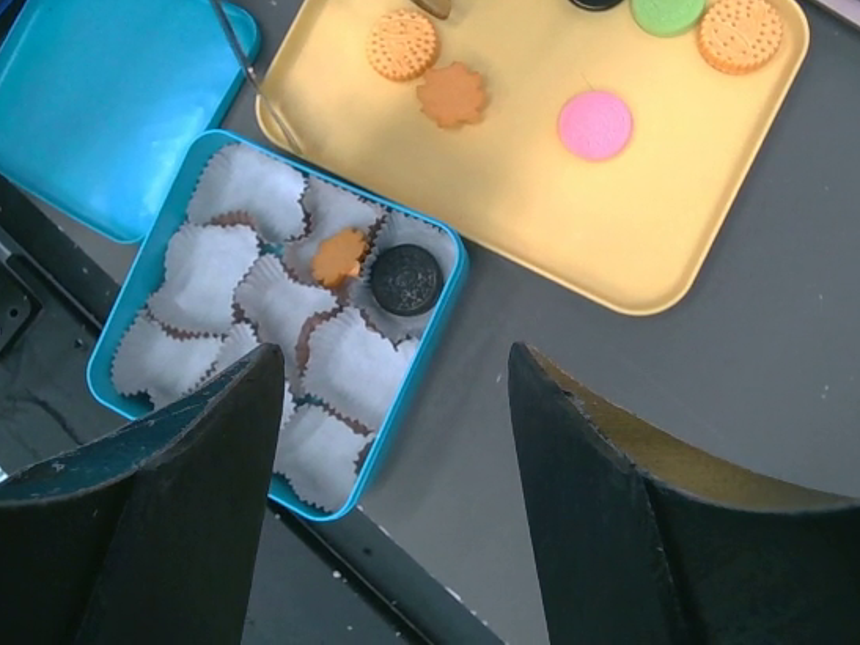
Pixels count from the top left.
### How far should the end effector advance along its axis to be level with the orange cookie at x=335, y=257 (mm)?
172mm

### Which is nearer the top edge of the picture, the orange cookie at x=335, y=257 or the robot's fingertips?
the orange cookie at x=335, y=257

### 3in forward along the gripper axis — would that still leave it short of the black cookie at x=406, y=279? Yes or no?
yes

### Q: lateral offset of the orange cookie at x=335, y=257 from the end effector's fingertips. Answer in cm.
left: 4.2cm

